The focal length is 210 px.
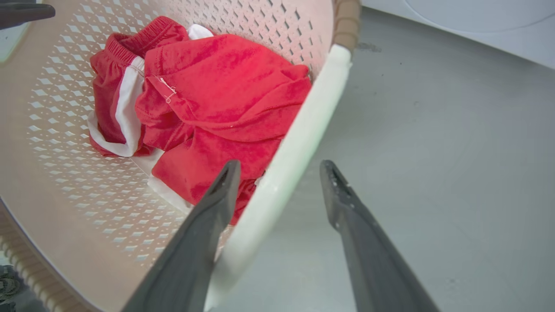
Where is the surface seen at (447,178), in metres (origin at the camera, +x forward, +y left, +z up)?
(0.218, -0.179, -0.025)

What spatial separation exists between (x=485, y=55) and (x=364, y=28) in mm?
136

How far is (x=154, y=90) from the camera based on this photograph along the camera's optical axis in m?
0.226

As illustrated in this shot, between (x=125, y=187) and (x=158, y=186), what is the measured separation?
33 millimetres

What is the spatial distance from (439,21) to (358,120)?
0.116m

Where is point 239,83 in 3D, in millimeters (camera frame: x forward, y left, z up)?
(213, 37, 71)

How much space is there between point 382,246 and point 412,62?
0.252m

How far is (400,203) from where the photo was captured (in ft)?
0.735

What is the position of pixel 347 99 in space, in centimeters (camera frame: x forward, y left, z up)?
(25.1, -8.4, 6.4)

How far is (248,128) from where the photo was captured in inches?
7.80

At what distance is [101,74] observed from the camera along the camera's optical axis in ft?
0.785

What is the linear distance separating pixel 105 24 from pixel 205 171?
0.725 feet

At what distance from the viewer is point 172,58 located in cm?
23.2

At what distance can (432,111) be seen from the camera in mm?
229

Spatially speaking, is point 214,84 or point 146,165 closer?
point 214,84

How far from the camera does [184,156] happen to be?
0.699 feet

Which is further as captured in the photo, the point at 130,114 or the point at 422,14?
the point at 130,114

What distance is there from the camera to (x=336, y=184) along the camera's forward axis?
9.1 cm

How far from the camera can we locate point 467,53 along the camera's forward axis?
0.747 ft

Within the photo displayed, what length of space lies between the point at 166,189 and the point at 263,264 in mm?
140

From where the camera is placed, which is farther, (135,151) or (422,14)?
(135,151)
